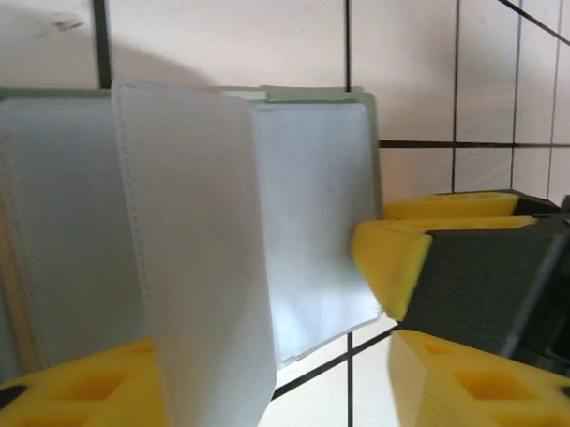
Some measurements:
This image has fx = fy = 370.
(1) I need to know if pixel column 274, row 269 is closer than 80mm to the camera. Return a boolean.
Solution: False
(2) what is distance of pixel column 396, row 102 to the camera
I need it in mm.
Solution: 184mm
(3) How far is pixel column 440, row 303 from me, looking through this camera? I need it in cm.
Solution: 12.0cm
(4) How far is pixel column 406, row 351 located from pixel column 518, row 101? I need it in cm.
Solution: 28.9cm
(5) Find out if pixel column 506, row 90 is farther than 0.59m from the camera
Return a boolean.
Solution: False
